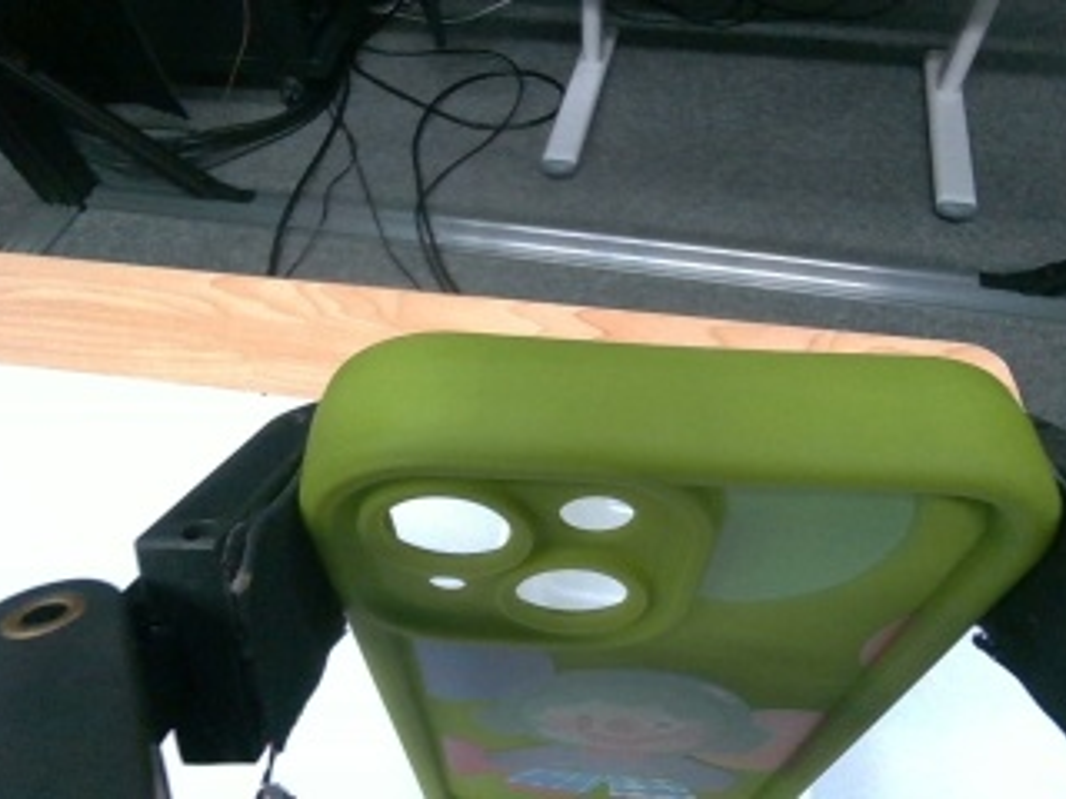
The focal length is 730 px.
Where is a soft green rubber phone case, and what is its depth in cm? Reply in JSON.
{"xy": [667, 544], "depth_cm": 7.3}
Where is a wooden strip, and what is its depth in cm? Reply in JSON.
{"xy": [231, 331], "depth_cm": 43.7}
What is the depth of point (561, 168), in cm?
141.6
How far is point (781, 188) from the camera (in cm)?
139.5
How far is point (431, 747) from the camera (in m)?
0.132
